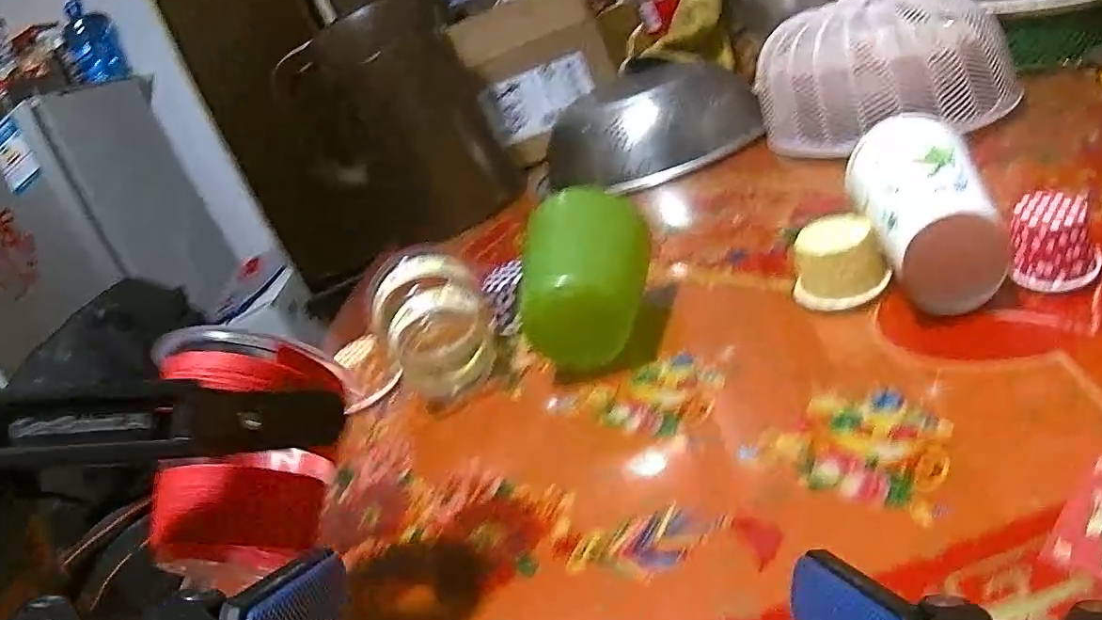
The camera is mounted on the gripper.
Prompt: Seen from the camera, does reaching the green cup at pixel (587, 251) from its left put the hand between the white paper cup at pixel (910, 175) and the green cup at pixel (587, 251)?
Response: no

Prompt: For someone standing behind the camera and facing the same way, is the white paper cup at pixel (910, 175) to their right or left of the green cup at pixel (587, 251)?
Response: right

